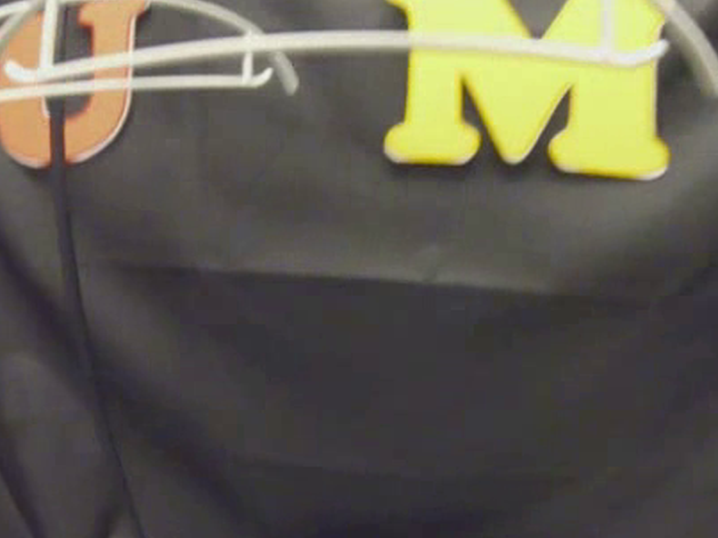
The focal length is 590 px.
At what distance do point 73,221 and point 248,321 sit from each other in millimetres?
320

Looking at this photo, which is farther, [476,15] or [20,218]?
[20,218]

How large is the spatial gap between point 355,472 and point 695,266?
2.058 ft

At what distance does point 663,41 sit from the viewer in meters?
0.597

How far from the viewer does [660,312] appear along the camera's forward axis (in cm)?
70.8

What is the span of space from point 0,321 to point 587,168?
0.940 m

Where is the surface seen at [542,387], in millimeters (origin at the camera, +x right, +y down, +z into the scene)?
(264, 186, 772)

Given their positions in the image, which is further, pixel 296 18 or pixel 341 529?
pixel 341 529

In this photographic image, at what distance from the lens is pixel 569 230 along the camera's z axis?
2.292 ft

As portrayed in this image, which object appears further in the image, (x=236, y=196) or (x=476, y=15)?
(x=236, y=196)

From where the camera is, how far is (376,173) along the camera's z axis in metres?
0.709

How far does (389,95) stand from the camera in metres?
0.675

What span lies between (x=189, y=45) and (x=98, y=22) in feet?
0.464

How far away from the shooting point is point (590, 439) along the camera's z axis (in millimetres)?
788

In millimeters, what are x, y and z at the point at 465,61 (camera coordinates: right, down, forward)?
(125, -295, 655)

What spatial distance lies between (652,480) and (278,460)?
63.1cm

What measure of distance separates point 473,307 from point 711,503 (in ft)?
1.992

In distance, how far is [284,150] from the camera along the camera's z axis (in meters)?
0.714

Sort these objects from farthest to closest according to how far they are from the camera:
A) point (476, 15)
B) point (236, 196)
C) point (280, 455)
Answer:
point (280, 455)
point (236, 196)
point (476, 15)

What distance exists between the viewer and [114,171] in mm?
748

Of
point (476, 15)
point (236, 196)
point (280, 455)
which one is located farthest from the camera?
point (280, 455)

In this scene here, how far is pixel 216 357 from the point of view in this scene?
82.0 centimetres

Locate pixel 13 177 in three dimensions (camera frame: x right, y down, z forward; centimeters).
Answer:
(-50.4, -18.0, 72.8)
